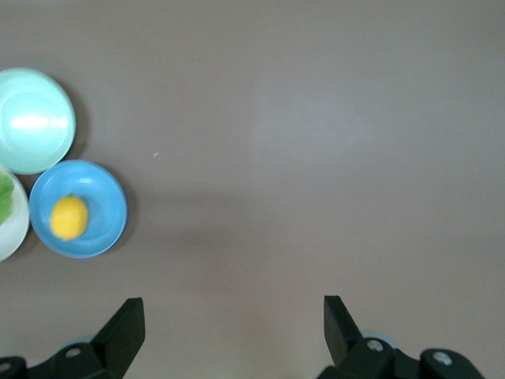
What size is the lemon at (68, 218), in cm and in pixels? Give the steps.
Actual size ≈ 8.9 cm
Edge pixels: (63, 240), (75, 196)
Apparent size = √((75 - 63)² + (240 - 196)²) = 46 px
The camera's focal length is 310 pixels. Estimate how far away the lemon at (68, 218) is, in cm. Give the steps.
Distance from the camera = focal length × actual size / apparent size = 310 × 8.9 / 46 = 60.0 cm
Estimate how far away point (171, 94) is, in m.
0.605
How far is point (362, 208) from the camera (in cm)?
62.8
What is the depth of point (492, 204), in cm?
62.3
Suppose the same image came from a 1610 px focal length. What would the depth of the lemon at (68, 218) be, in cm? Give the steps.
Distance from the camera = focal length × actual size / apparent size = 1610 × 8.9 / 46 = 311.5 cm
